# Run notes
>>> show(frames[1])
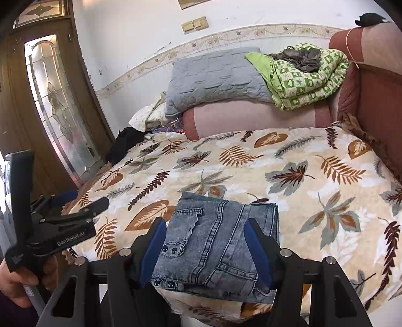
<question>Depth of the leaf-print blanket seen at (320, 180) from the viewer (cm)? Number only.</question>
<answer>35.9</answer>
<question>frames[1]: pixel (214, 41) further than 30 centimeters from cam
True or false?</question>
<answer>true</answer>
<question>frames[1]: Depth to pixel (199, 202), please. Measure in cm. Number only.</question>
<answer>35.2</answer>
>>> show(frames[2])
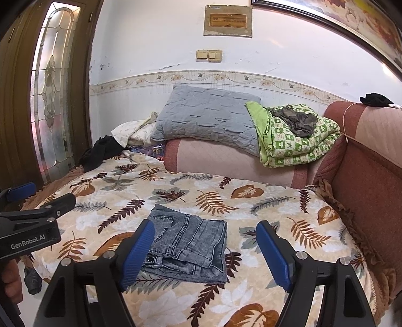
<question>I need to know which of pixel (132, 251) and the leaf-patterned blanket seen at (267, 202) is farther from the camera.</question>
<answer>leaf-patterned blanket seen at (267, 202)</answer>
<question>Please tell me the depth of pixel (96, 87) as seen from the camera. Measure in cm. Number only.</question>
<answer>115.9</answer>
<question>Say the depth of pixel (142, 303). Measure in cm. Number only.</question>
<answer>23.0</answer>
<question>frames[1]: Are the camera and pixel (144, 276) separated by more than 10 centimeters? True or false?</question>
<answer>false</answer>
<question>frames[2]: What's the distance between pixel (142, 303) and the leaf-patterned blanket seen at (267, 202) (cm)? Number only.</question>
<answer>57.6</answer>
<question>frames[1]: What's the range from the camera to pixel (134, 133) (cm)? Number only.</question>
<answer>100.4</answer>
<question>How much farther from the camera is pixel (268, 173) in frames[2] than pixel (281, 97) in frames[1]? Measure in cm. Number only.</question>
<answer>17.5</answer>
